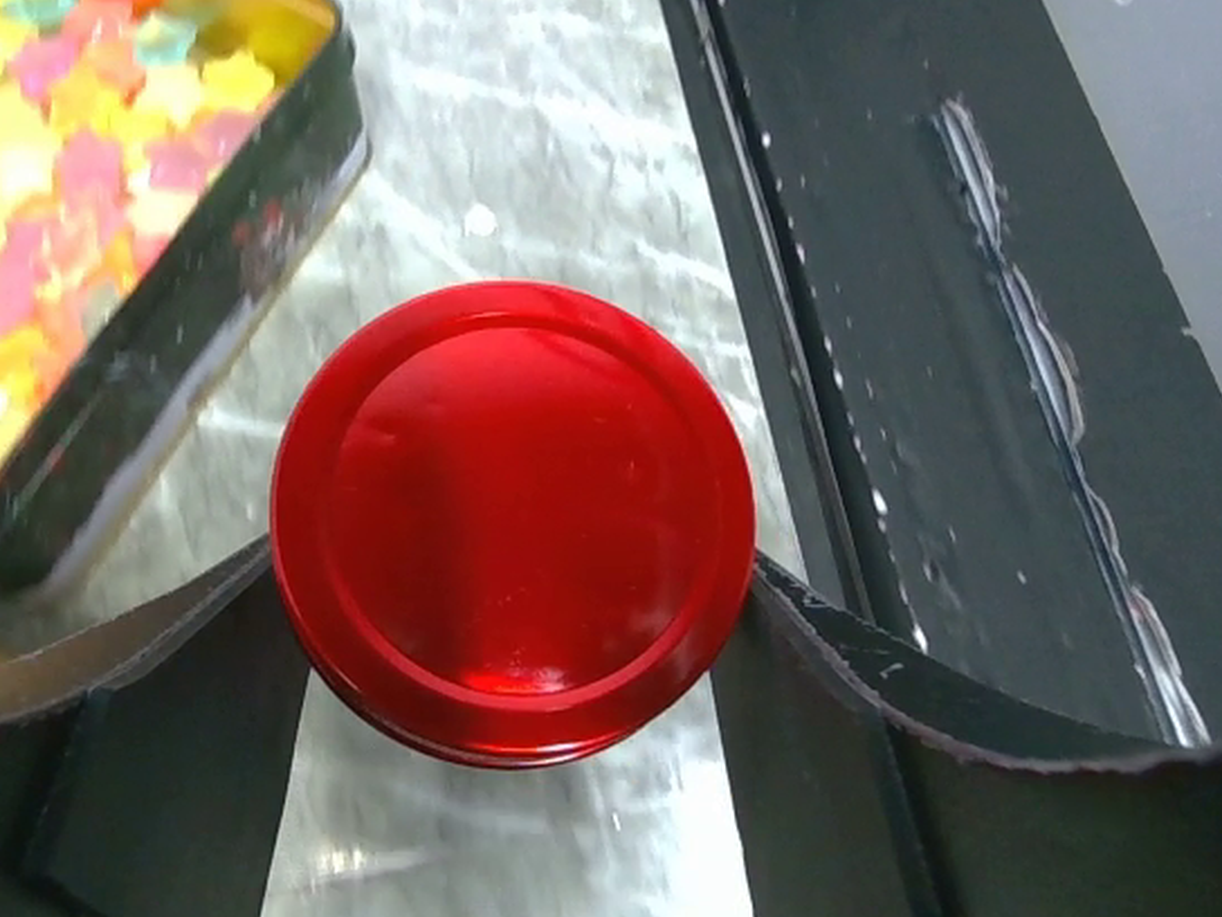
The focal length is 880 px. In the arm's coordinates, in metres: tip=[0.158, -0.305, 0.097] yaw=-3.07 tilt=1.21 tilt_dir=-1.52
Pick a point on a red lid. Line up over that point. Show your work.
Red lid: pixel (513, 518)
Going straight down, the gripper lands at: (516, 548)
Offset right in the picture ≈ 0.000 m
Offset up in the picture ≈ -0.004 m
Picture right, in the arm's axes = (cos(yaw), sin(yaw)) = (cos(-3.07), sin(-3.07)) = (-0.997, -0.072)
Picture up, in the arm's axes = (-sin(yaw), cos(yaw)) = (0.072, -0.997)
Move = offset right × picture right + offset up × picture up = 0.000 × (-0.997, -0.072) + (-0.004) × (0.072, -0.997) = (0.000, 0.004) m
Goal = tip + move = (0.158, -0.305) + (0.000, 0.004) = (0.158, -0.301) m
Distance to move = √(0.000² + 0.004²) = 0.004 m
Lined up before moving (within 0.02 m)? 0.004 < 0.02, so yes
